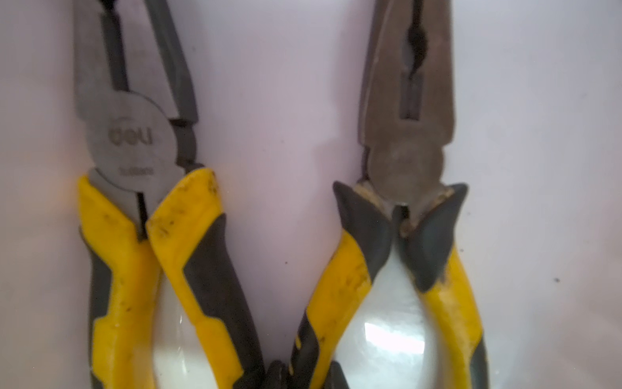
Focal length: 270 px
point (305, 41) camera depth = 7 cm
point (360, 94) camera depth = 7 cm
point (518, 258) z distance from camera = 8 cm
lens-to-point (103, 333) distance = 7 cm
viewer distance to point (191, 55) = 7 cm
